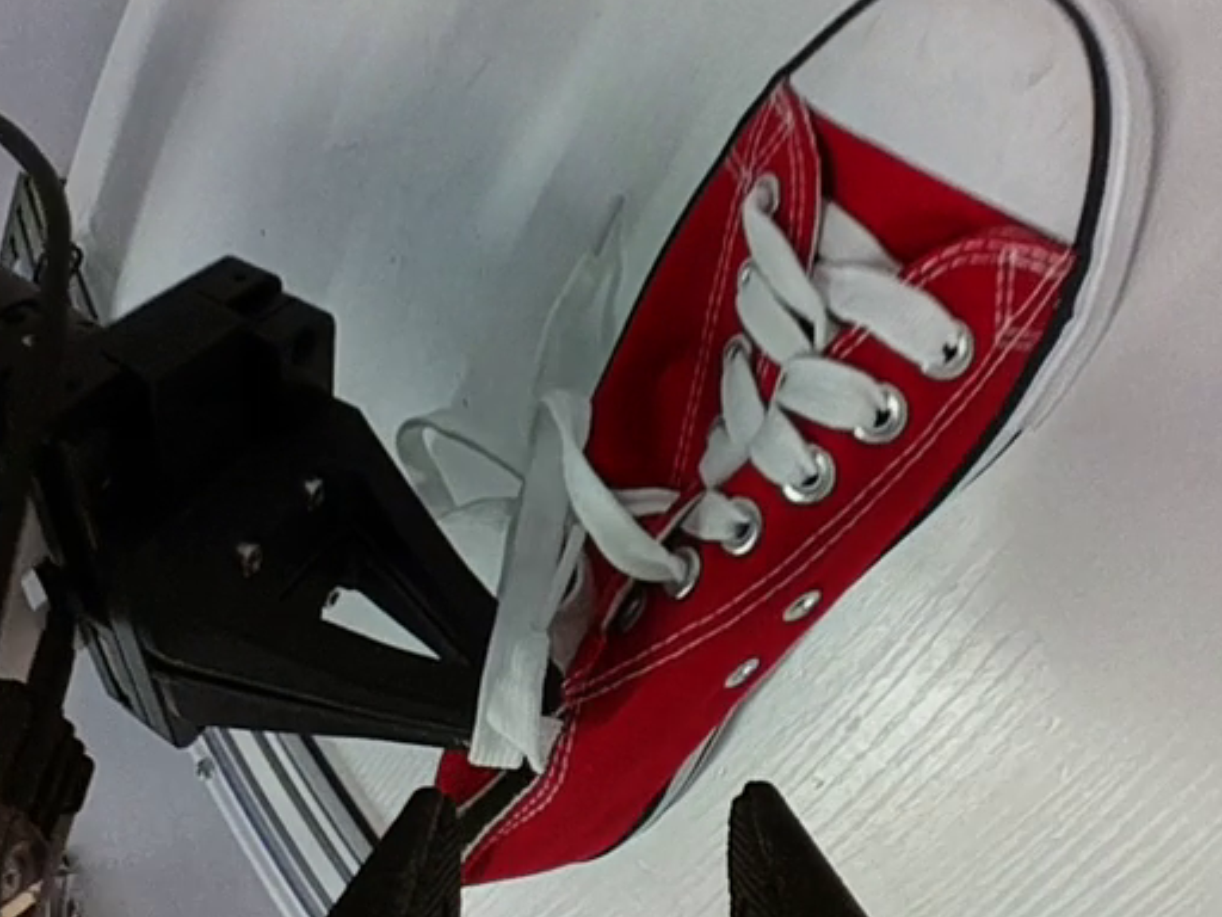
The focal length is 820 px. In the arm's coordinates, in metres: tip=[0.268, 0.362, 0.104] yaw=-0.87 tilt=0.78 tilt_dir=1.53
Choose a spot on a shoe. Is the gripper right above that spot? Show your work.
Shoe: pixel (886, 280)
Going straight down, the gripper lands at: (875, 635)
Gap right in the picture ≈ 0.018 m
Gap up in the picture ≈ 0.072 m
Picture right, in the arm's axes = (cos(yaw), sin(yaw)) = (cos(-0.87), sin(-0.87)) = (0.645, -0.764)
Picture up, in the arm's axes = (-sin(yaw), cos(yaw)) = (0.764, 0.645)
Move = gap right × picture right + gap up × picture up = 0.018 × (0.645, -0.764) + 0.072 × (0.764, 0.645) = (0.067, 0.033) m
Goal = tip + move = (0.268, 0.362) + (0.067, 0.033) = (0.335, 0.395) m
Length of the move = √(0.067² + 0.033²) = 0.075 m
Lined up (within 0.02 m)? 0.075 ≥ 0.02, so no
